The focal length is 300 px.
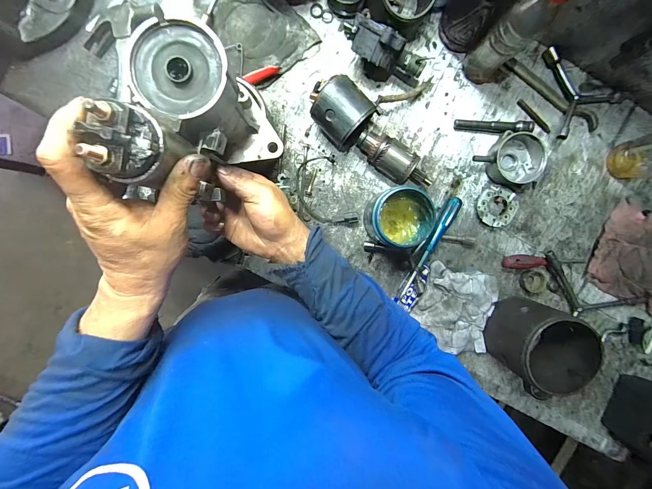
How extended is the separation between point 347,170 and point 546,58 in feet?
1.26

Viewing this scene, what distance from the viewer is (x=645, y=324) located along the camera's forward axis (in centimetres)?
55.1

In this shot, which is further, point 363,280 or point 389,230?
point 389,230

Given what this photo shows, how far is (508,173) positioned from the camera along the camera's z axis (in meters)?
0.52

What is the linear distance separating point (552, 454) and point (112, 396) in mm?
1499

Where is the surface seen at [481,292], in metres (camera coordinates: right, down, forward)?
(0.275, 0.086, 0.524)

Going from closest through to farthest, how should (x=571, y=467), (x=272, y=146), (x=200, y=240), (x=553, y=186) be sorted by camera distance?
1. (x=272, y=146)
2. (x=200, y=240)
3. (x=553, y=186)
4. (x=571, y=467)

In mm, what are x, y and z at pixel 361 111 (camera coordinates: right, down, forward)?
(52, -193, 430)

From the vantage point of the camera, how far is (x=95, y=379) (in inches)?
10.38

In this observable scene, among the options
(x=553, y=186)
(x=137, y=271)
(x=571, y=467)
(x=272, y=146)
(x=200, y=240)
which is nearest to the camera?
(x=137, y=271)

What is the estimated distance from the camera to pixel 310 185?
50.9 cm

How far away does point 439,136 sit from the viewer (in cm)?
51.3

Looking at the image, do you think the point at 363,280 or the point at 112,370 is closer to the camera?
the point at 112,370

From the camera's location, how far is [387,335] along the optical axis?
364 mm

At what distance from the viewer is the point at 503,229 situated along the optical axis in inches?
20.85

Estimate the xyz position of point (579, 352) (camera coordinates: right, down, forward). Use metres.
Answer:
(0.391, 0.167, 0.457)

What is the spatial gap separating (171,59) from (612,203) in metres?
0.71

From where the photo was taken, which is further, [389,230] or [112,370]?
[389,230]

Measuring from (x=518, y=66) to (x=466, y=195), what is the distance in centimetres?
22.7

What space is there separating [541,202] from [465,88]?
0.797 ft

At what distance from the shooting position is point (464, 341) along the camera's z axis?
0.53 meters

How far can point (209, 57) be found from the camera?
0.825 ft

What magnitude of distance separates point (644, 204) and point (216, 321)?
74.7cm
